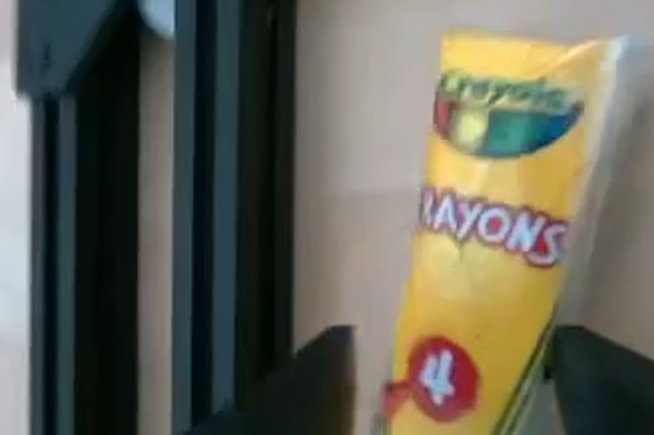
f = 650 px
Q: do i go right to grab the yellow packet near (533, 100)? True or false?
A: true
